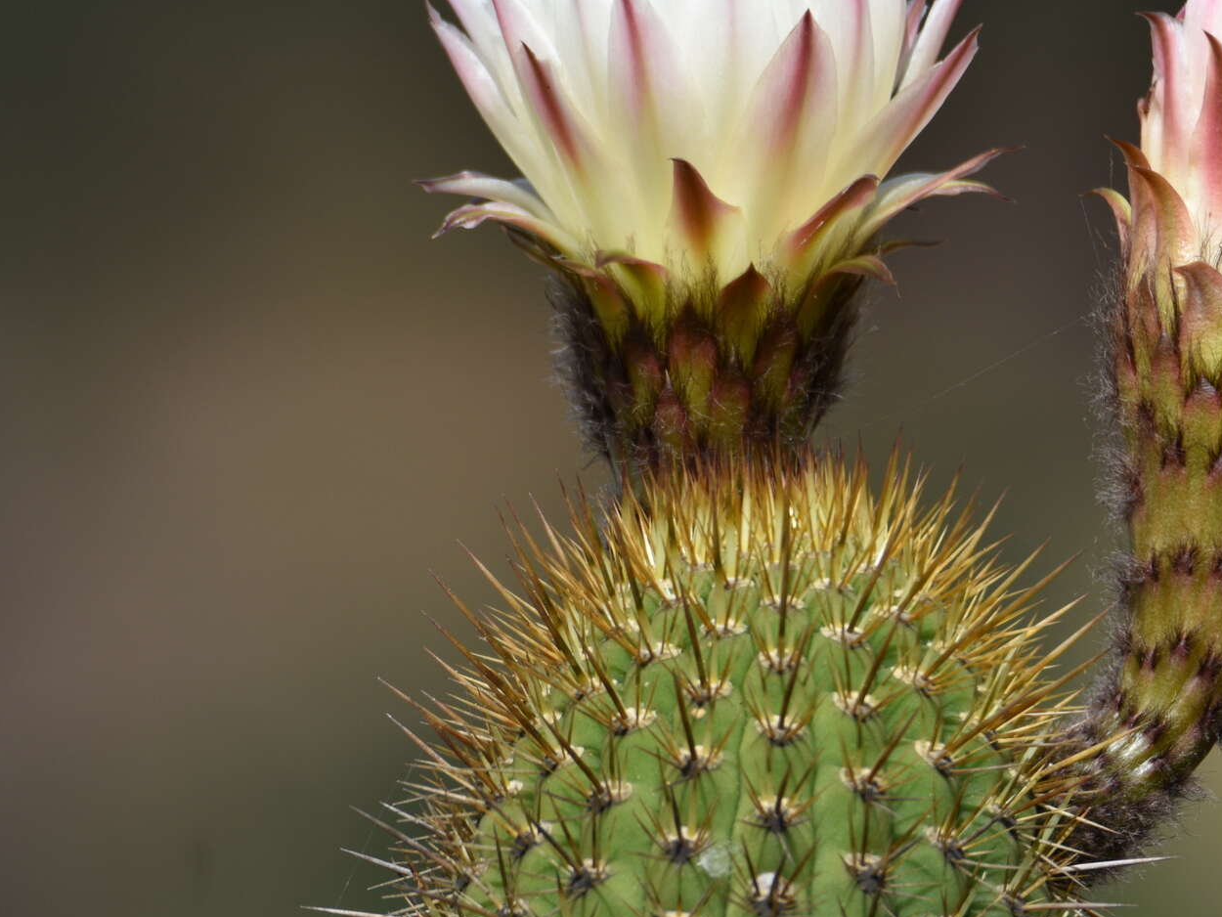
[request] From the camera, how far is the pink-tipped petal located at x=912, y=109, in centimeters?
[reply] Depth: 30.0 cm.
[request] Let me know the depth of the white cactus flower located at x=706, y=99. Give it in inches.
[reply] Roughly 11.5 in from the viewpoint.
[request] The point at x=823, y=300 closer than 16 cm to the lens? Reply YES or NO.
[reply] NO
